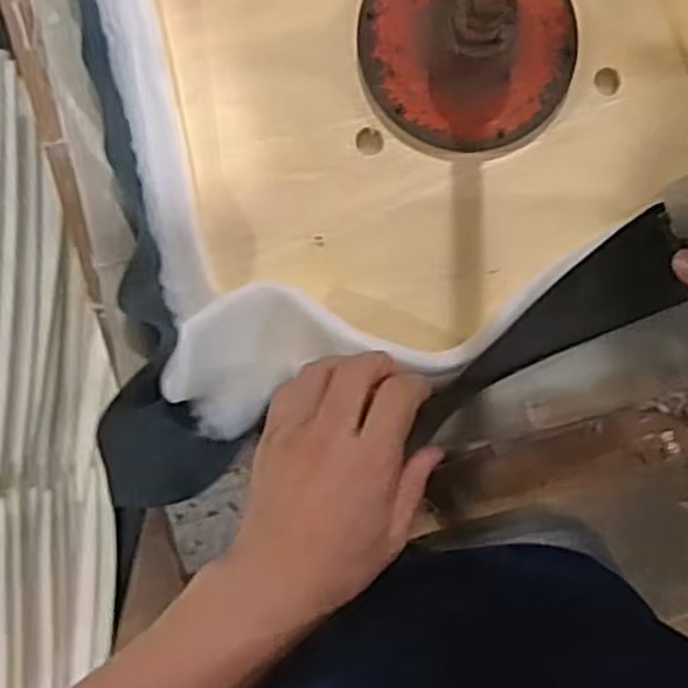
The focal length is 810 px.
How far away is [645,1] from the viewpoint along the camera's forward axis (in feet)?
1.743

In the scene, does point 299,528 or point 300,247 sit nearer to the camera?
point 299,528

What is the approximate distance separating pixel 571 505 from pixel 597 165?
37.53 inches

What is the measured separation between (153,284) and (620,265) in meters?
0.310

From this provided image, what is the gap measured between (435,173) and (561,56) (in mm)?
115

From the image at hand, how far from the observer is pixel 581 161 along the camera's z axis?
543mm

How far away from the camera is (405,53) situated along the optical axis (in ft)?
1.733

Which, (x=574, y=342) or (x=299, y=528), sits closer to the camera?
(x=299, y=528)

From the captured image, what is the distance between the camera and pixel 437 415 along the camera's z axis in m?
0.530

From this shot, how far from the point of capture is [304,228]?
0.548 metres

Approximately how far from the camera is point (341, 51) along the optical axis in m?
0.537

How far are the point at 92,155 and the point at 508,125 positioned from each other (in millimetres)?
273

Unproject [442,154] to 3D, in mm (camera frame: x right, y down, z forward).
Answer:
(69, -130, 537)

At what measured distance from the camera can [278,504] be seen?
16.90 inches

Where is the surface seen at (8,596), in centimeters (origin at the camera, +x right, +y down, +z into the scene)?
(-41.1, 31.0, 107.2)

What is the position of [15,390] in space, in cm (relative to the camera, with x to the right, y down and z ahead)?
(-41.2, 5.5, 107.9)

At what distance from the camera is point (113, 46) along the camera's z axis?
0.529m

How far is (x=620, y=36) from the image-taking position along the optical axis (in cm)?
53.2

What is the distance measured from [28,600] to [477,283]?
0.865 metres

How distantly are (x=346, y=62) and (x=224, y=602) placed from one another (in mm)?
345

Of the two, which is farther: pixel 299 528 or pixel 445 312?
pixel 445 312
